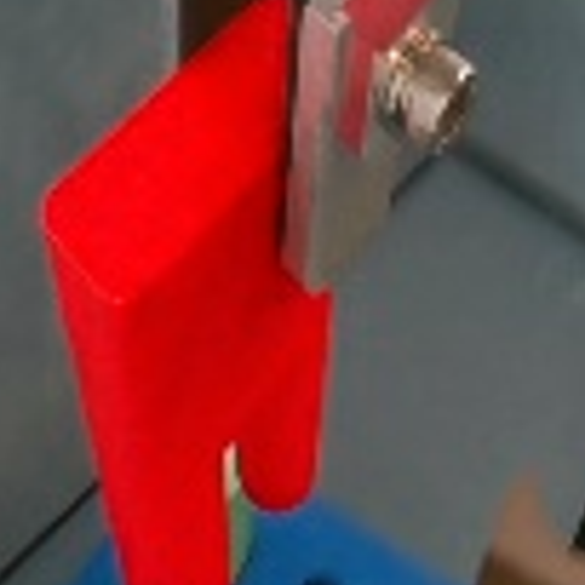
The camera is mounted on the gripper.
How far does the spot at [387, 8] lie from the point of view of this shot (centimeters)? 11.5 centimeters
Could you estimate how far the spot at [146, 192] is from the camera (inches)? 5.0 inches
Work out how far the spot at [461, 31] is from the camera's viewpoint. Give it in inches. 27.2 inches
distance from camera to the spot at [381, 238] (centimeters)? 62.5 centimeters
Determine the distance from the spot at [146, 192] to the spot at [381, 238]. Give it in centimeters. 50.3 centimeters
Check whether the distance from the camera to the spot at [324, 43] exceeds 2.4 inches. Yes
